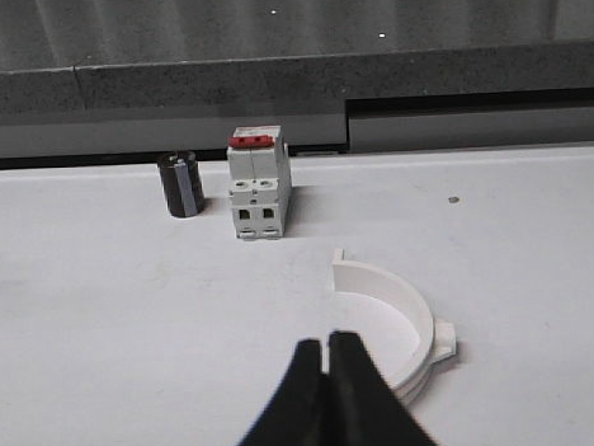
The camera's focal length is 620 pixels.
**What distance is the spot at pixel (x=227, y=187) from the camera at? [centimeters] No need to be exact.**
Roughly 54 centimeters.

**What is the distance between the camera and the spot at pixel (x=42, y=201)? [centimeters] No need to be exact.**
I'd say 55 centimeters.

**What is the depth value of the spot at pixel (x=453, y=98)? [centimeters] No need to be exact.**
I'd estimate 56 centimeters.

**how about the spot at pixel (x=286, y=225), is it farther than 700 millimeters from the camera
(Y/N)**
N

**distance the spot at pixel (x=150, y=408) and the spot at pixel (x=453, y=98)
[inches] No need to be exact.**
Straight line: 15 inches.

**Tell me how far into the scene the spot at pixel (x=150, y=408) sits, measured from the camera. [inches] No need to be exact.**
Around 13 inches.

